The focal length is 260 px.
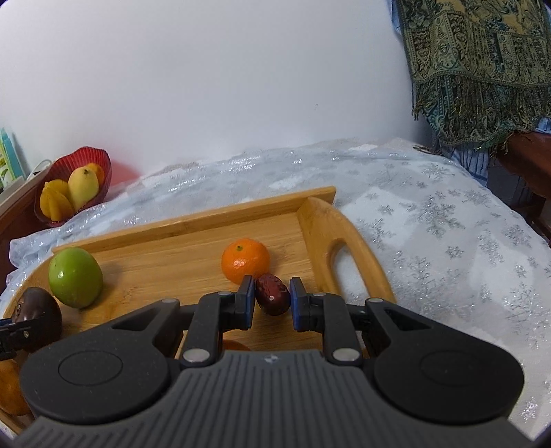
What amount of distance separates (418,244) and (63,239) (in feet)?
1.652

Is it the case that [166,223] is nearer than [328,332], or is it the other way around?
[328,332]

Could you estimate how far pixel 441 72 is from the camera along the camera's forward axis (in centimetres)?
34.3

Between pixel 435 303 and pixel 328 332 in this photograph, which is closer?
pixel 328 332

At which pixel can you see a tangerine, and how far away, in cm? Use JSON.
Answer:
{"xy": [245, 260], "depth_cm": 18.0}

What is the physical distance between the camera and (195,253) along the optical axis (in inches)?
9.19

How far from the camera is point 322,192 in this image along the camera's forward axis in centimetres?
25.0

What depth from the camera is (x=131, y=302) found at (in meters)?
0.194

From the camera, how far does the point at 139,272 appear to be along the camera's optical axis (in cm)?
22.6

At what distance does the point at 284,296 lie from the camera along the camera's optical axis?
132 millimetres

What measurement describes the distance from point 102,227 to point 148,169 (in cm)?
28.2

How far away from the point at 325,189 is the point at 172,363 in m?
0.224

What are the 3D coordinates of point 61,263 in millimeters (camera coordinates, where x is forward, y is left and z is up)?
(171, 192, -40)

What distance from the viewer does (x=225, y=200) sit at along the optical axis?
1.109ft

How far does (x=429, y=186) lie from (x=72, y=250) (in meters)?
0.411

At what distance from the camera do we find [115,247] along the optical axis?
0.866 feet

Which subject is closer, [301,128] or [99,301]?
[99,301]

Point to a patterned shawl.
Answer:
(482,62)

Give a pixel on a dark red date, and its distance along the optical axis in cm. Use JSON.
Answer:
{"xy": [273, 295], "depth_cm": 13.2}

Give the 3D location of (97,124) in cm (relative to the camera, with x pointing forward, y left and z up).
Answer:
(50.3, 44.2, 24.1)
